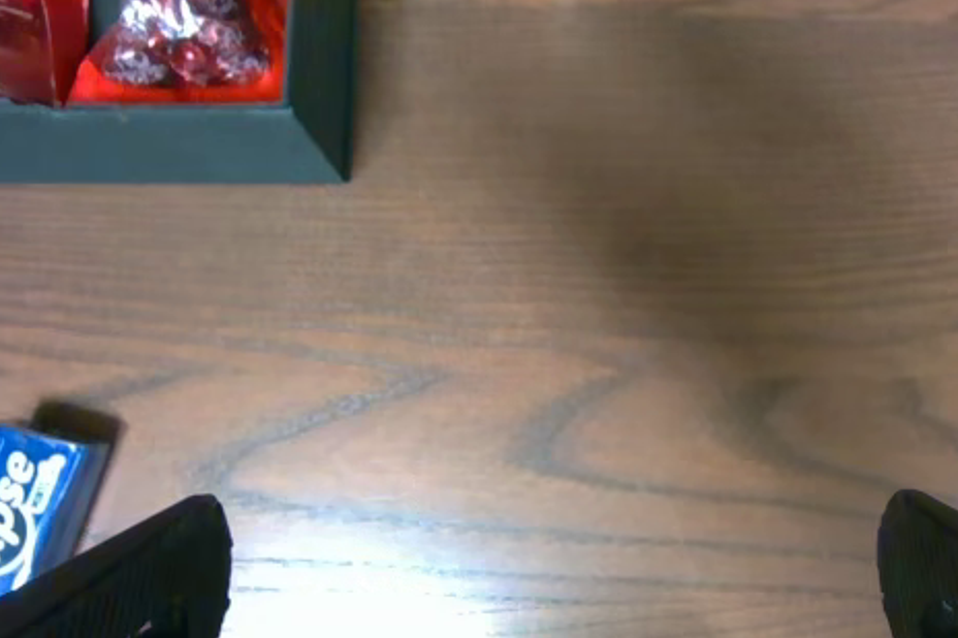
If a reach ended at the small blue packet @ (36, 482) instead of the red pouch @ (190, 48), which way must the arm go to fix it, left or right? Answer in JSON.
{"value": "right"}
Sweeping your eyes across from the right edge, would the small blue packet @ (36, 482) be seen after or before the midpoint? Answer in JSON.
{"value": "after"}
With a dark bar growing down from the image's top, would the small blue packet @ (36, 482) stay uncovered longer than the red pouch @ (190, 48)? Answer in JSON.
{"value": "yes"}
